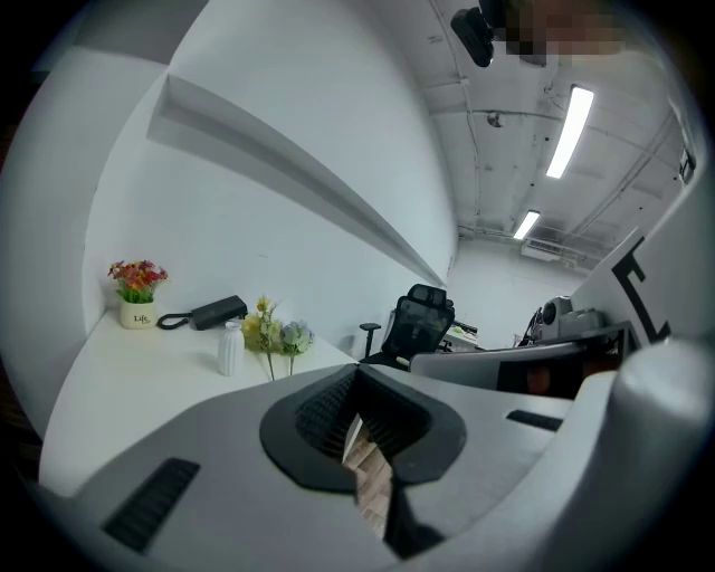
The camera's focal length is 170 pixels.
Work out how far pixel [402, 318] is from the camera's viewpoint. (in m)
Approx. 1.45 m.
depth check: pixel [321, 348] vs pixel [476, 209], which is farther
Pixel [476, 209].
At what distance from the camera does pixel [488, 228] appear? (in m)
Approx. 3.70 m.
